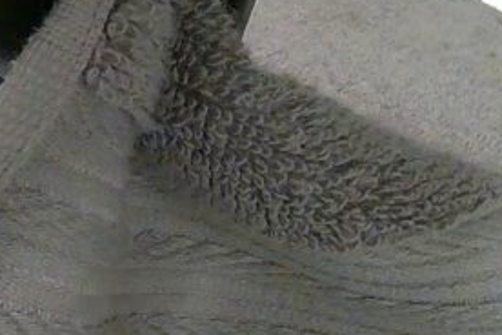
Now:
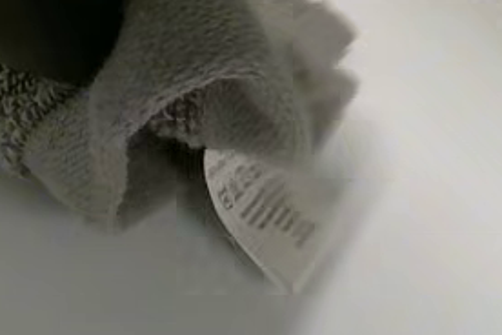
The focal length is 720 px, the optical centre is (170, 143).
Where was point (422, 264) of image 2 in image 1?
out of view
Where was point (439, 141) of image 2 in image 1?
out of view
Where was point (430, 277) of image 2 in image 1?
out of view
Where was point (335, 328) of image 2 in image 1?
out of view
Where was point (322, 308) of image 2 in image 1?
out of view
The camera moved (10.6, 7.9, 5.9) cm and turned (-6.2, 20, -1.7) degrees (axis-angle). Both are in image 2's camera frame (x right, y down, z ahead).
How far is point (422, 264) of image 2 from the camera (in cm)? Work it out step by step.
Same point in image 1: out of view, so can't triangulate
Depth by eye ≈ 35.6 cm
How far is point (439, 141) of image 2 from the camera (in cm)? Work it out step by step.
Same point in image 1: out of view, so can't triangulate
Depth by eye ≈ 41.3 cm
